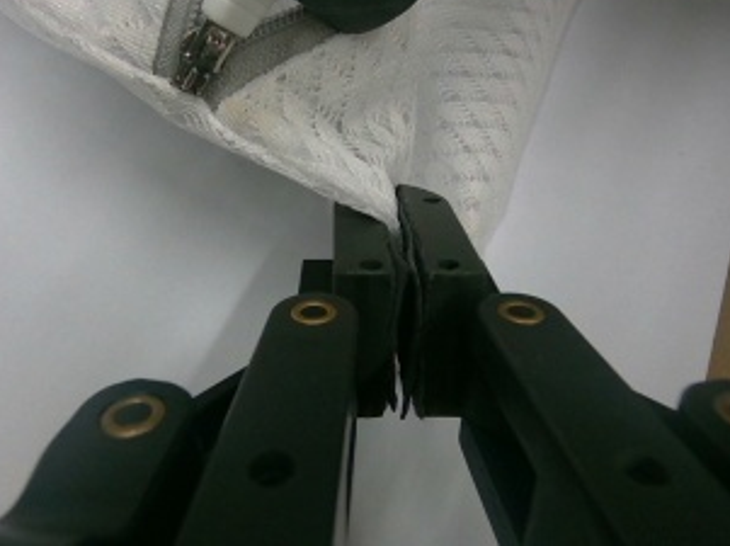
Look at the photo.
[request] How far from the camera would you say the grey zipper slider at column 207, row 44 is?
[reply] 8.5 cm.
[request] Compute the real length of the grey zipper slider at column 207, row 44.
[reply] 1.1 cm.
